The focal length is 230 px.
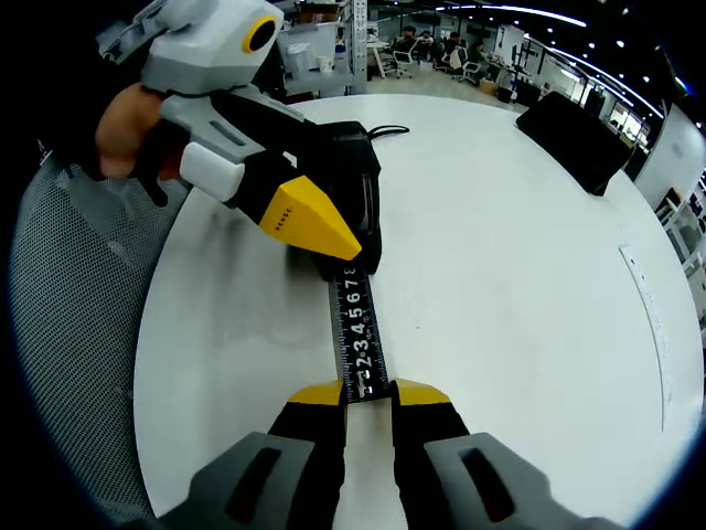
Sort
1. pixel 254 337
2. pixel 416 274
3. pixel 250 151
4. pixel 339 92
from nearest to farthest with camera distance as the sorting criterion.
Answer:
1. pixel 250 151
2. pixel 254 337
3. pixel 416 274
4. pixel 339 92

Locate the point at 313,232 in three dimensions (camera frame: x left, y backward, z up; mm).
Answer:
(22, -107, 18)

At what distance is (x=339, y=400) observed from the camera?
3.47 inches

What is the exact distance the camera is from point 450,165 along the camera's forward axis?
0.236 m

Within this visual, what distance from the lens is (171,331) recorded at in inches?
5.51

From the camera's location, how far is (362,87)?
721mm

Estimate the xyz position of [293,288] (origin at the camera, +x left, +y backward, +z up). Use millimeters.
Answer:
(47, -159, -12)

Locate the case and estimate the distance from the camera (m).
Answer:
[348, 177], 0.115 m

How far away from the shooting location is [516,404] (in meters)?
0.108

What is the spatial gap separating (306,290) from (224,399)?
96mm

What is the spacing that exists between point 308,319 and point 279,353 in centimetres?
2.9

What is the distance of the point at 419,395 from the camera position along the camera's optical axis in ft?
0.283

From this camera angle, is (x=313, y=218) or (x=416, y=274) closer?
(x=313, y=218)

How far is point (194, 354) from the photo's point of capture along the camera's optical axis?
13.1 cm

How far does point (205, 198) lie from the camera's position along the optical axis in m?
0.225

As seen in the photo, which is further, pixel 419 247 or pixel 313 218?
pixel 419 247

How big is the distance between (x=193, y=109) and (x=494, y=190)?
0.270 metres

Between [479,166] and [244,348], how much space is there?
30.1 centimetres
